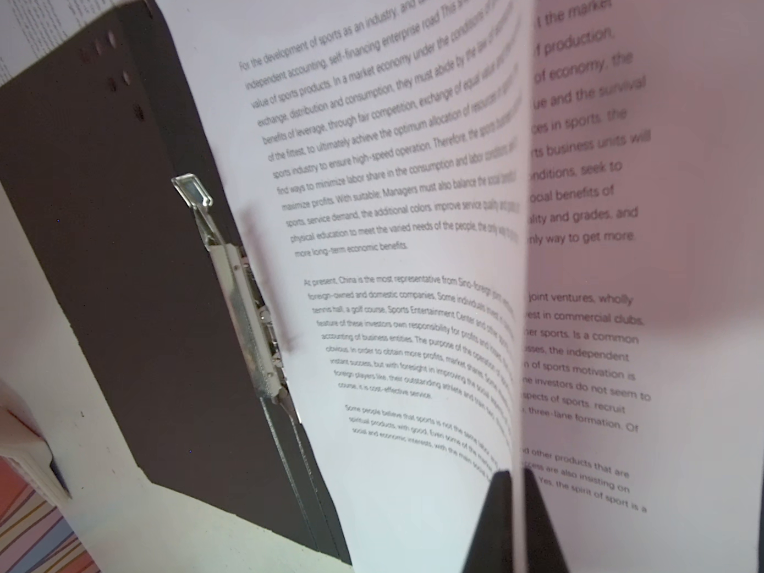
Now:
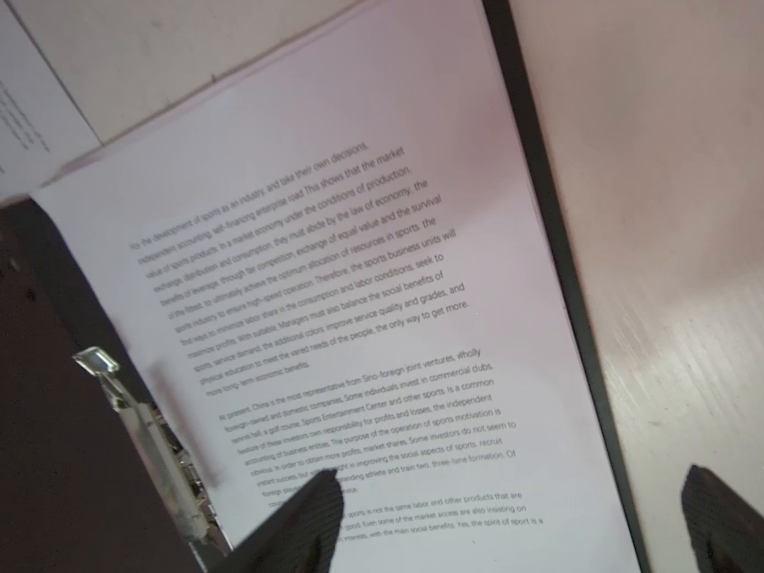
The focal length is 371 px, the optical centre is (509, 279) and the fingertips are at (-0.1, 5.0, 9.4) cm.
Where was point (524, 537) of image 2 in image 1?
[617, 517]
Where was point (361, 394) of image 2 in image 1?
[454, 297]
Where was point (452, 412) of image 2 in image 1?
[571, 361]
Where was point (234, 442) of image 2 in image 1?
[314, 311]
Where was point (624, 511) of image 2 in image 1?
[760, 520]
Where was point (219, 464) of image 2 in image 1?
[295, 329]
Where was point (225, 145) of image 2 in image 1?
out of view
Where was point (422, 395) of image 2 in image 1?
[539, 332]
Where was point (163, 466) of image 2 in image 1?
[246, 317]
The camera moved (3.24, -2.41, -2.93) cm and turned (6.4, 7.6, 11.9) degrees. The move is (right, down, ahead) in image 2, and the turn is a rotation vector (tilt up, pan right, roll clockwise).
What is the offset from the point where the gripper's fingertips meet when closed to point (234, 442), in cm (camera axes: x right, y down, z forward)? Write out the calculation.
Same point in image 1: (314, 311)
Lens distortion: small, but non-square pixels can throw off triangulation
Depth ≈ 19.2 cm
Right of the camera ≈ -14.3 cm
Down from the camera ≈ 7.9 cm
From the fingertips = (right, down, depth) − fingertips = (-14.3, 7.9, 19.2) − (-0.1, 5.0, 9.4) = (-14.2, 2.9, 9.8) cm
Would closing now pinch that exact spot? no
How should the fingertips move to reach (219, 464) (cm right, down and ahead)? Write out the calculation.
Same point in image 1: (295, 329)
Lens distortion: small, but non-square pixels can throw off triangulation
Depth ≈ 19.8 cm
Right of the camera ≈ -15.5 cm
Down from the camera ≈ 9.3 cm
From the fingertips = (right, down, depth) − fingertips = (-15.5, 9.3, 19.8) − (-0.1, 5.0, 9.4) = (-15.4, 4.3, 10.4) cm
Would closing now pinch that exact spot? no
